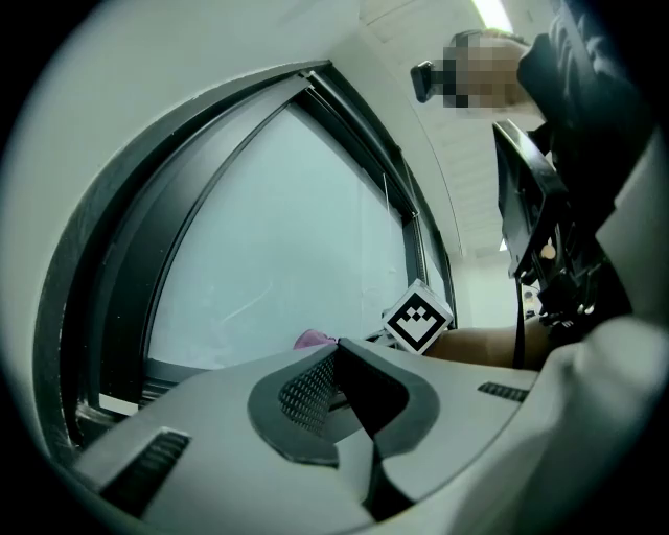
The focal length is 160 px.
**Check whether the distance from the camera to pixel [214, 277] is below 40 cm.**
yes

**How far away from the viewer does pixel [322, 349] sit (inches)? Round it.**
4 in

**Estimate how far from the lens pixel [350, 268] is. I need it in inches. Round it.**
16 in

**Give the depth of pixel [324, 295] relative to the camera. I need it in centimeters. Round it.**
33 cm

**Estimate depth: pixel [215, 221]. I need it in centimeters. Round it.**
19 cm

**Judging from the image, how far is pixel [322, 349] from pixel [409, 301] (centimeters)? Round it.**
13 cm

